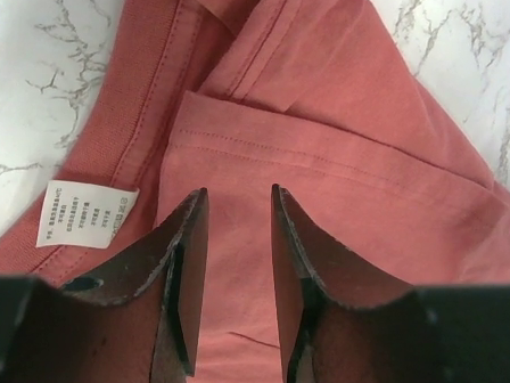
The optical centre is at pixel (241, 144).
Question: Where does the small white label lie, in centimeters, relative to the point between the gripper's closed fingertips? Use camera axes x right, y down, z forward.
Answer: (-5.9, 0.8, 1.9)

